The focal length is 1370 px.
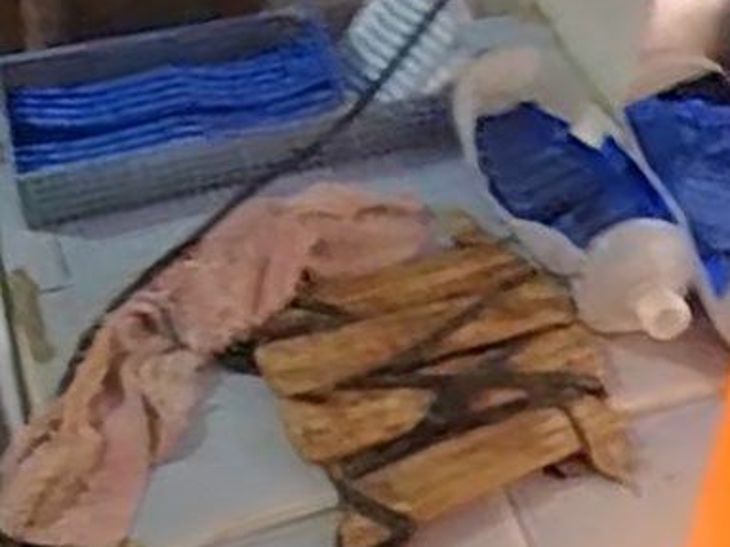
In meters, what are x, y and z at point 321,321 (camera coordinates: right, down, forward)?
(-0.024, 0.027, 0.810)

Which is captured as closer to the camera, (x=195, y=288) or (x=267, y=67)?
(x=195, y=288)

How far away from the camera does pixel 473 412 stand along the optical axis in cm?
77.6

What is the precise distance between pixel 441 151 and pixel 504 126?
0.172 ft

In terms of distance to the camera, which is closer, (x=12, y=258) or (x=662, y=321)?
(x=662, y=321)

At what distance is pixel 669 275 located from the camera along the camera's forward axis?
77.9 centimetres

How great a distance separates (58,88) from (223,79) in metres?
0.109

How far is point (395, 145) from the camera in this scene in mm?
932

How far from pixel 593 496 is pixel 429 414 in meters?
0.102

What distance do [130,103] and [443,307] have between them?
10.66 inches

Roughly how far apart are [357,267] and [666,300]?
0.192 metres

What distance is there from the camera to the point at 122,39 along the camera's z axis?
95.3 centimetres

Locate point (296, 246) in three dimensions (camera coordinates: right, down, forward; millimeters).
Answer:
(-40, -17, 835)

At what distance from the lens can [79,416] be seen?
0.774 meters

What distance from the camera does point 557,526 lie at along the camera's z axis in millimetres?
748

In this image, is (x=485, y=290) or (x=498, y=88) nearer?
(x=485, y=290)

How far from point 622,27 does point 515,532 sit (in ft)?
1.544

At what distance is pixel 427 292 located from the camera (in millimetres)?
834

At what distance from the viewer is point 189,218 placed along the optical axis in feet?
2.893

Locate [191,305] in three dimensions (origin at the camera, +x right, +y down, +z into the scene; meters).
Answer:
(-0.099, 0.018, 0.814)

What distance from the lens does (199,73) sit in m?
0.948
